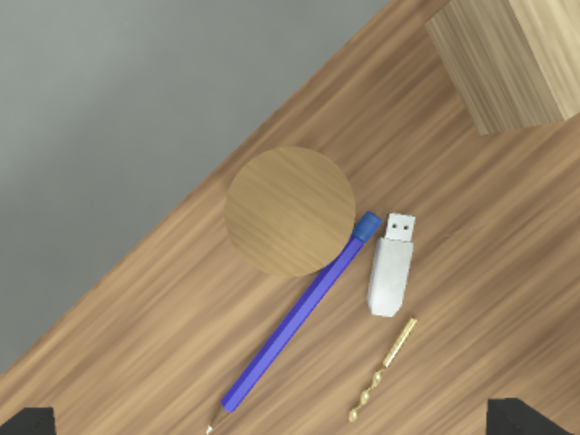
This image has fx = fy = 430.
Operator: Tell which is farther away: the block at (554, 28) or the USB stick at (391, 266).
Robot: The USB stick.
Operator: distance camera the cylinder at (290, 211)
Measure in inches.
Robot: 5.7 in.
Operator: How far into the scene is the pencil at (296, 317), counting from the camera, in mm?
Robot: 197 mm.
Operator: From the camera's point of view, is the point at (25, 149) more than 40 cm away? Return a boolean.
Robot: True
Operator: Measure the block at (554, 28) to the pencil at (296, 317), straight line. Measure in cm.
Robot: 14.1 cm.
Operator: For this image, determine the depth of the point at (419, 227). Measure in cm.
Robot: 20.5 cm.
